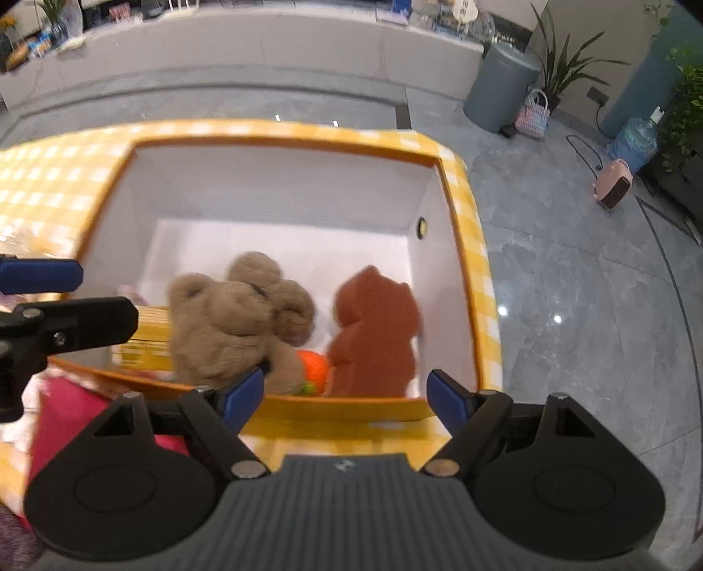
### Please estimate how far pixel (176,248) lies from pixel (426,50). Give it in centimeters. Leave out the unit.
146.1

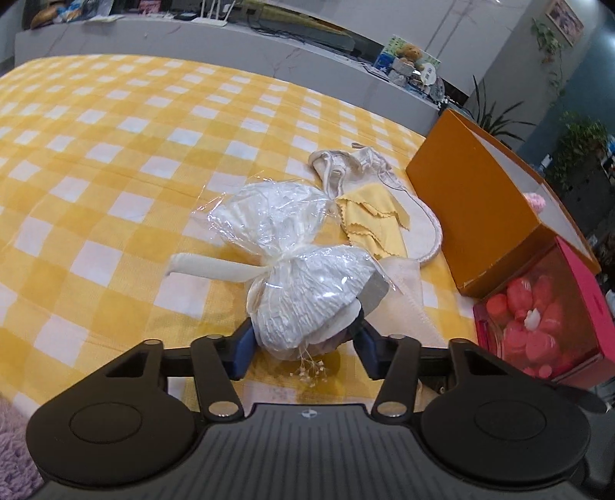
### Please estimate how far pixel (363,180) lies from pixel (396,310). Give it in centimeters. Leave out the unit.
17.2

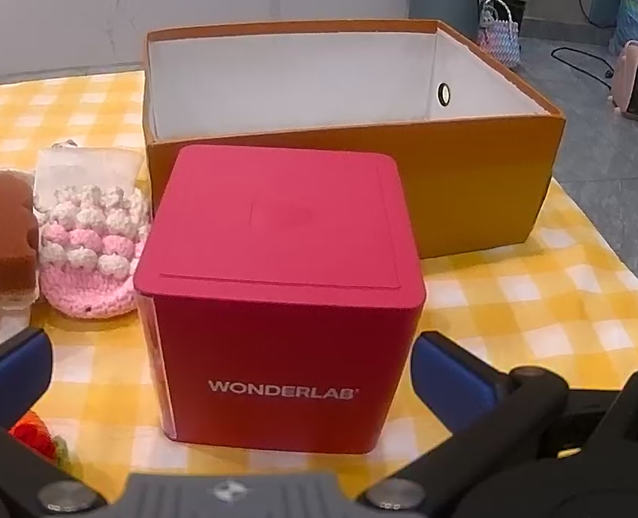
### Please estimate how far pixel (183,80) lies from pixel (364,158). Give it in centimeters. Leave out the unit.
26.4

